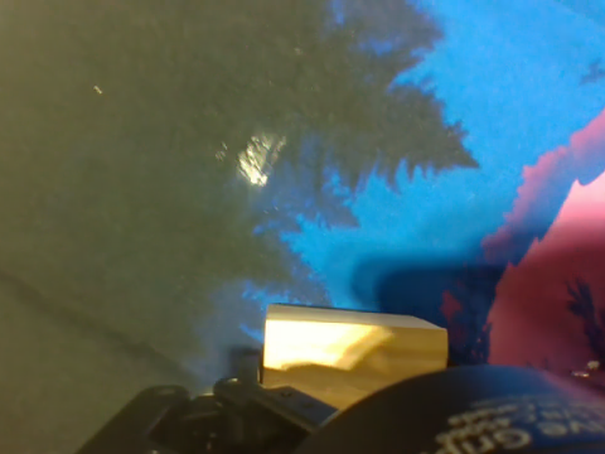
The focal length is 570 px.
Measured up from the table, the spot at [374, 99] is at 0 cm.
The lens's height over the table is 26 cm.
